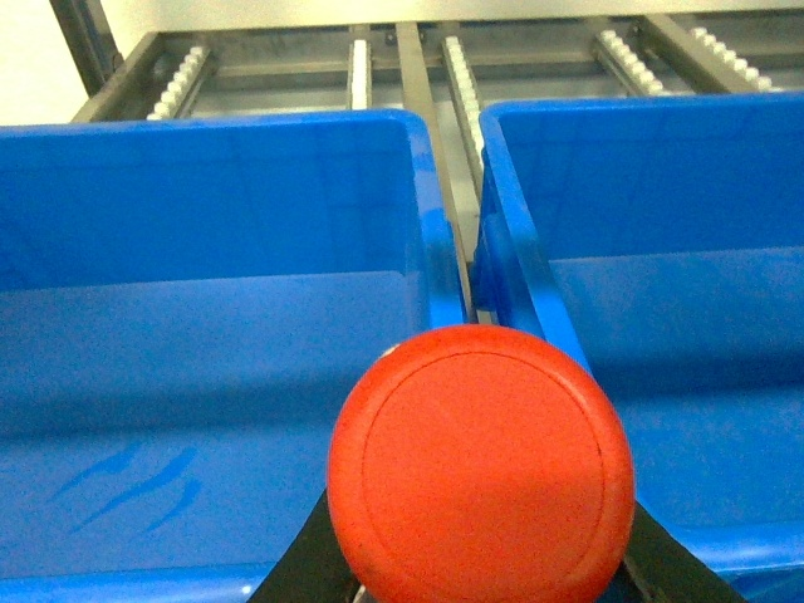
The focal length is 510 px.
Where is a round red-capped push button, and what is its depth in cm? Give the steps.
Location: (480, 484)
Edge pixels: (328, 463), (632, 463)
Apparent span = 632 - 328 = 304 px
Physical span ≈ 3.8 cm
Depth = focal length · physical span / apparent span = 510 · 3.8 / 304 = 6.4 cm
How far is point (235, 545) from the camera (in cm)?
32.5
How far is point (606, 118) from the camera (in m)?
0.379
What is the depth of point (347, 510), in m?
0.061
